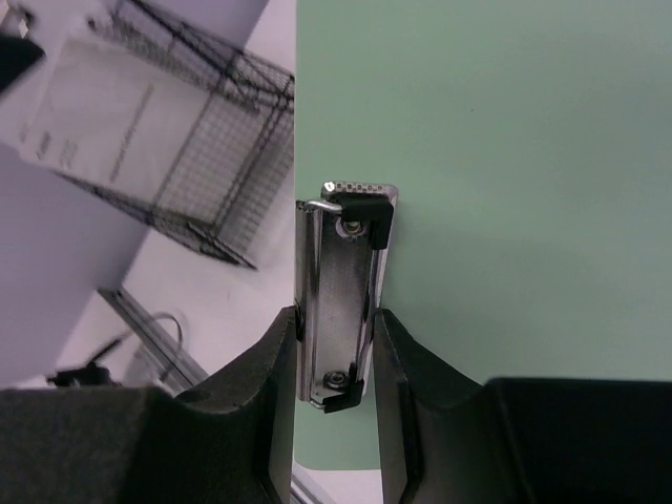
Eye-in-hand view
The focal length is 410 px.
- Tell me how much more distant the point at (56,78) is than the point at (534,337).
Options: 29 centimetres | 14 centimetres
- 29 centimetres
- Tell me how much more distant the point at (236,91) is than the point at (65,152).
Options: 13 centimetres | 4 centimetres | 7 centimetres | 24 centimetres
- 7 centimetres
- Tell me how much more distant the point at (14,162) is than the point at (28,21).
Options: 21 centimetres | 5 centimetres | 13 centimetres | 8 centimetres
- 13 centimetres
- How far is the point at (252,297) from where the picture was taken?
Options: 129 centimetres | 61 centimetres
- 61 centimetres
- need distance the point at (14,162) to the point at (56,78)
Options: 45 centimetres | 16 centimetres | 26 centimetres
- 26 centimetres
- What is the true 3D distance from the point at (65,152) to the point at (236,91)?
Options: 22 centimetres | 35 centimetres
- 22 centimetres
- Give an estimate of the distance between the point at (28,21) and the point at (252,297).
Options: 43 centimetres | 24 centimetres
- 43 centimetres
